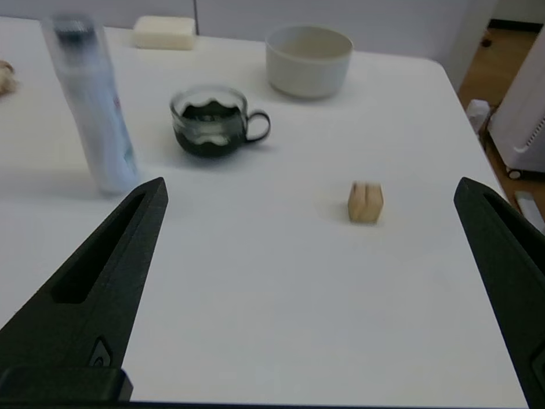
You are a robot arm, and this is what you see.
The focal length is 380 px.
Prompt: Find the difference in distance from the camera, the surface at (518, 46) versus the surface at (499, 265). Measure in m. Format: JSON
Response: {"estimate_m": 2.663}

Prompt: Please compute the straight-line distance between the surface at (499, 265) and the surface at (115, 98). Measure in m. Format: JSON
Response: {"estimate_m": 0.287}

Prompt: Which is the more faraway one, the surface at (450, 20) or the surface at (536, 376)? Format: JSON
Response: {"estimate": "surface at (450, 20)"}

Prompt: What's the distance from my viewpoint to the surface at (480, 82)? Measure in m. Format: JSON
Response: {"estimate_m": 2.247}

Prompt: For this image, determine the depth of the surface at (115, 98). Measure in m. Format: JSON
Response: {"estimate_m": 0.296}

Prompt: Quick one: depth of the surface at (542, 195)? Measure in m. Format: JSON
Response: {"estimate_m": 1.675}

